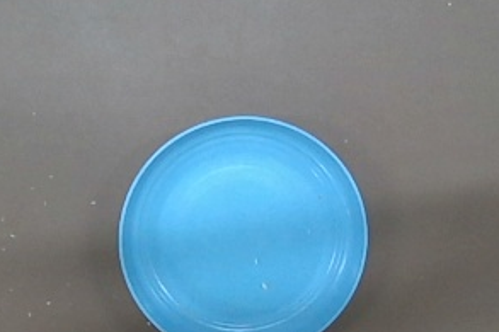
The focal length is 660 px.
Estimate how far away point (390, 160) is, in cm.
54.3
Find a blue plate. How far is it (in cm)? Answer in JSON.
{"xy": [244, 220], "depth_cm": 53.9}
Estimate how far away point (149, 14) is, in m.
0.52
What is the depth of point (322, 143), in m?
0.51
